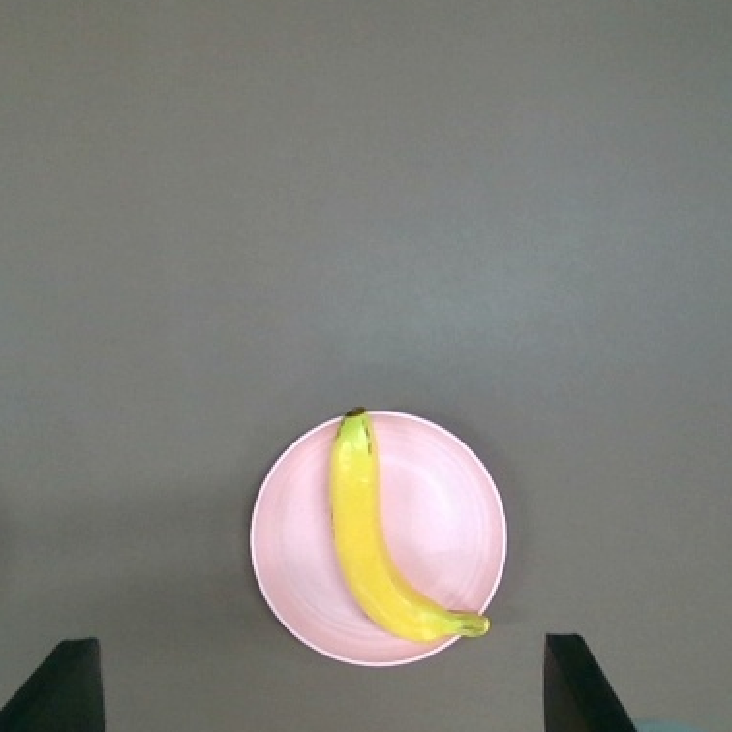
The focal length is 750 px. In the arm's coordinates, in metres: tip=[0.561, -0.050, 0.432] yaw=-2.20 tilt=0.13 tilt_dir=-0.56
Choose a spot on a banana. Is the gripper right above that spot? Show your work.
Banana: at (378, 585)
Where the gripper would land: (358, 462)
Gap right in the image ≈ 0.014 m
Gap up in the image ≈ -0.094 m
Image right, in the arm's axes = (cos(yaw), sin(yaw)) = (cos(-2.20), sin(-2.20)) = (-0.589, -0.808)
Image up, in the arm's axes = (-sin(yaw), cos(yaw)) = (0.808, -0.589)
Move = gap right × image right + gap up × image up = 0.014 × (-0.589, -0.808) + (-0.094) × (0.808, -0.589) = (-0.084, 0.044) m
New position = tip + move = (0.561, -0.050) + (-0.084, 0.044) = (0.477, -0.006) m
Length of the move = √((-0.084)² + 0.044²) = 0.095 m
Lined up (within 0.02 m)? 0.095 ≥ 0.02, so no
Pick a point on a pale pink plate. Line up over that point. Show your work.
Pale pink plate: at (442, 514)
Where the gripper would land: (358, 462)
Gap right in the image ≈ 0.066 m
Gap up in the image ≈ -0.045 m
Image right, in the arm's axes = (cos(yaw), sin(yaw)) = (cos(-2.20), sin(-2.20)) = (-0.589, -0.808)
Image up, in the arm's axes = (-sin(yaw), cos(yaw)) = (0.808, -0.589)
Move = gap right × image right + gap up × image up = 0.066 × (-0.589, -0.808) + (-0.045) × (0.808, -0.589) = (-0.075, -0.027) m
New position = tip + move = (0.561, -0.050) + (-0.075, -0.027) = (0.486, -0.077) m
Length of the move = √((-0.075)² + (-0.027)²) = 0.080 m
Lined up already (within 0.02 m)? 0.080 ≥ 0.02, so no
